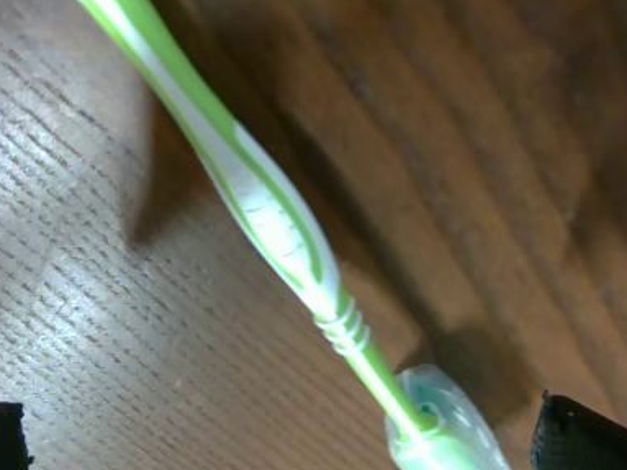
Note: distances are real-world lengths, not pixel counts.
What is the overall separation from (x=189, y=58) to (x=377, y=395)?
0.079 m

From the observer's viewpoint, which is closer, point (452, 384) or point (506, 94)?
point (506, 94)

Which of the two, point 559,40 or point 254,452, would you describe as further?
point 254,452

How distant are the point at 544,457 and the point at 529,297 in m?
0.051

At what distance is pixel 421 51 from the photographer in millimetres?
103

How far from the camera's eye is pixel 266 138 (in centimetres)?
10.7

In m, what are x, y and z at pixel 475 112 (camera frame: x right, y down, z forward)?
(0.032, -0.024, 0.109)

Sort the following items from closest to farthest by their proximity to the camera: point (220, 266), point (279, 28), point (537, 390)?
point (279, 28), point (220, 266), point (537, 390)

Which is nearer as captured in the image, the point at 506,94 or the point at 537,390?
the point at 506,94

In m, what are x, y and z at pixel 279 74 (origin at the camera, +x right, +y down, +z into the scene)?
(-0.007, -0.031, 0.102)

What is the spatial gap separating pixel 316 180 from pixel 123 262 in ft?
0.154

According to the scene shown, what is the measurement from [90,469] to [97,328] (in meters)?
0.050

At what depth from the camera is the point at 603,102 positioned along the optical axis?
0.110m

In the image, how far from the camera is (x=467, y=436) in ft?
0.392

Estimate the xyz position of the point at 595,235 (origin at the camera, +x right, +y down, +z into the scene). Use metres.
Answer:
(0.063, 0.000, 0.124)

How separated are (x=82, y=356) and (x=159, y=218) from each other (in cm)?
4.4

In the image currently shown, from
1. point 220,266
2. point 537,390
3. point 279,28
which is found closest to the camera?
point 279,28

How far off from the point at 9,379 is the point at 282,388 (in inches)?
2.76

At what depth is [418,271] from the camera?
0.124 m

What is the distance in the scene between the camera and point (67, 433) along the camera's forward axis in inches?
5.42

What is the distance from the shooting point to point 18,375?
0.128 meters

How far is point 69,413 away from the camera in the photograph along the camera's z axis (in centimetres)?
13.5

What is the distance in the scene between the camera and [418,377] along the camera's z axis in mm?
130
